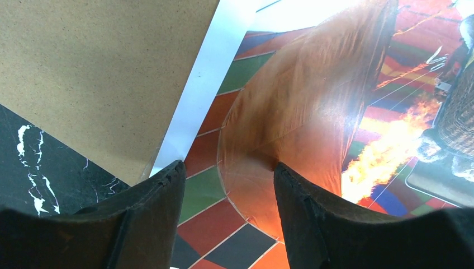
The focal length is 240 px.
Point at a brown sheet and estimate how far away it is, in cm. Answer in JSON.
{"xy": [292, 121], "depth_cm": 13.4}
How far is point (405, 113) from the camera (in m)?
0.129
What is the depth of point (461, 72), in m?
0.116
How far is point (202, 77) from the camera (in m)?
0.121
